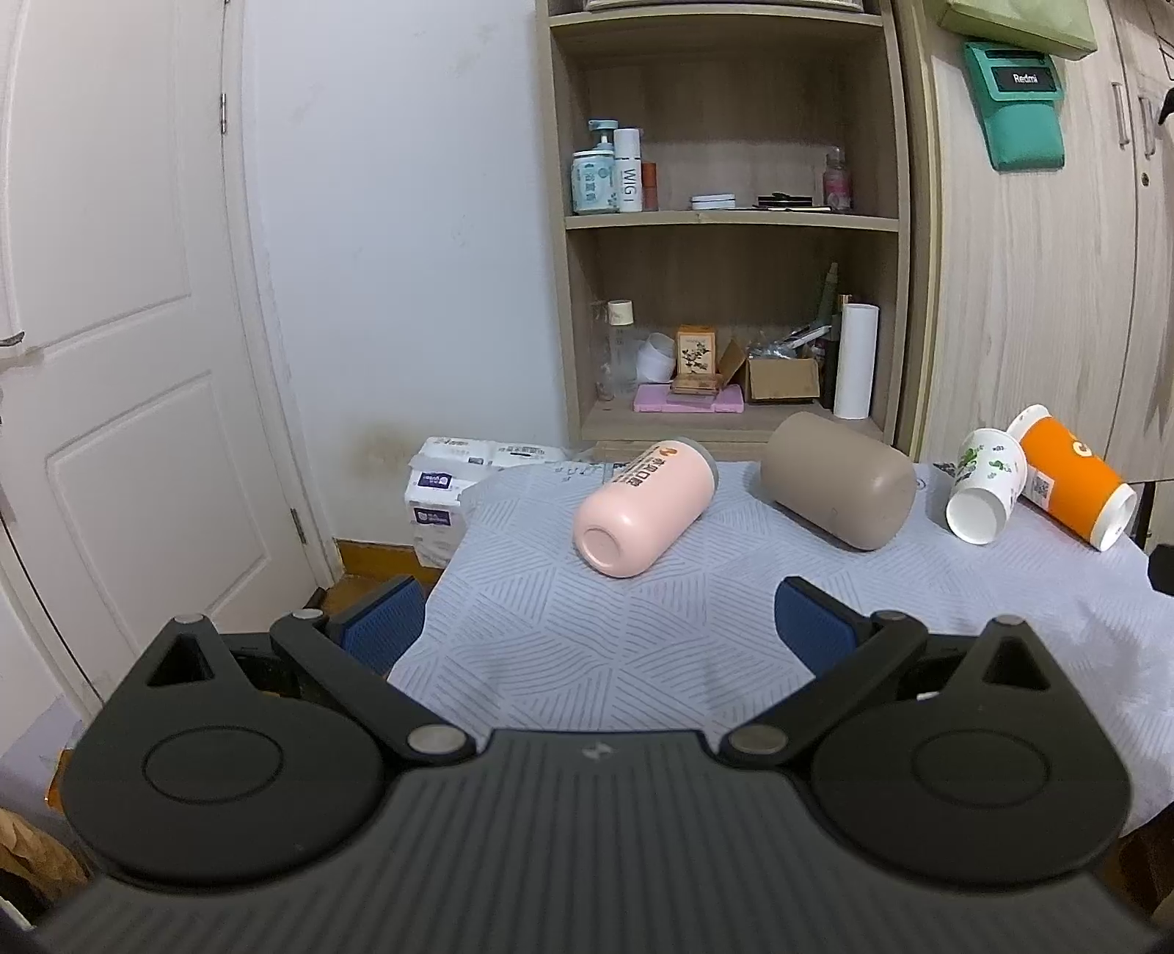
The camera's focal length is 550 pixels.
Prompt: Sweeping your eyes right to left across the picture, which one do you see second, the white leaf-print paper cup at <985, 485> or the pink cup at <643, 508>?
Response: the pink cup

Prompt: Suppose I mirror this picture across its horizontal axis. Would the taupe cup at <839, 479> then appear on the left or right?
Response: right

Prompt: To bring the pink cup at <643, 508> horizontally closer to the taupe cup at <839, 479>, is moving it leftward in the image the wrong way?
Response: yes

Prompt: Which way, left or right, should the white leaf-print paper cup at <985, 485> be pushed, as seen from the camera, to bring it to the middle of the picture?
Response: left

